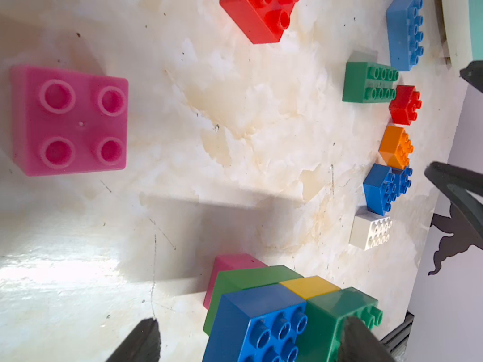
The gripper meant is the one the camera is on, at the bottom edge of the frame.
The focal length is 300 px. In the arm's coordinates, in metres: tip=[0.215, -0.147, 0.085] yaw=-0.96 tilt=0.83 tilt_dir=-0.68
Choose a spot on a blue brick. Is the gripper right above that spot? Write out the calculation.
Blue brick: pixel (260, 322)
Spot straight below the gripper: (137, 252)
Error right in the image ≈ 0.024 m
Error up in the image ≈ -0.019 m
Image right, in the arm's axes = (cos(yaw), sin(yaw)) = (cos(-0.96), sin(-0.96)) = (0.574, -0.819)
Image up, in the arm's axes = (-sin(yaw), cos(yaw)) = (0.819, 0.574)
Move = error right * image right + error up * image up = 0.024 * (0.574, -0.819) + (-0.019) * (0.819, 0.574) = (-0.002, -0.031) m
Target = tip + move = (0.215, -0.147) + (-0.002, -0.031) = (0.213, -0.178) m
Distance to move = sqrt((-0.002)^2 + (-0.031)^2) = 0.031 m
Lined up (within 0.02 m)? 0.031 >= 0.02, so no
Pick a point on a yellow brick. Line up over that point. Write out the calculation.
Yellow brick: pixel (311, 287)
Spot straight below the gripper: (137, 252)
Error right in the image ≈ 0.080 m
Error up in the image ≈ -0.037 m
Image right, in the arm's axes = (cos(yaw), sin(yaw)) = (cos(-0.96), sin(-0.96)) = (0.574, -0.819)
Image up, in the arm's axes = (-sin(yaw), cos(yaw)) = (0.819, 0.574)
Move = error right * image right + error up * image up = 0.080 * (0.574, -0.819) + (-0.037) * (0.819, 0.574) = (0.016, -0.087) m
Target = tip + move = (0.215, -0.147) + (0.016, -0.087) = (0.231, -0.234) m
Distance to move = sqrt(0.016^2 + (-0.087)^2) = 0.088 m
Lined up before moving (within 0.02 m)? 0.088 >= 0.02, so no
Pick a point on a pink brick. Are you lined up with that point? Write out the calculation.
Pink brick: pixel (69, 108)
Spot straight below the gripper: (137, 252)
Error right in the image ≈ -0.028 m
Error up in the image ≈ 0.067 m
Image right, in the arm's axes = (cos(yaw), sin(yaw)) = (cos(-0.96), sin(-0.96)) = (0.574, -0.819)
Image up, in the arm's axes = (-sin(yaw), cos(yaw)) = (0.819, 0.574)
Move = error right * image right + error up * image up = -0.028 * (0.574, -0.819) + 0.067 * (0.819, 0.574) = (0.039, 0.061) m
Target = tip + move = (0.215, -0.147) + (0.039, 0.061) = (0.254, -0.086) m
Distance to move = sqrt(0.039^2 + 0.061^2) = 0.072 m
Lined up (within 0.02 m)? 0.072 >= 0.02, so no
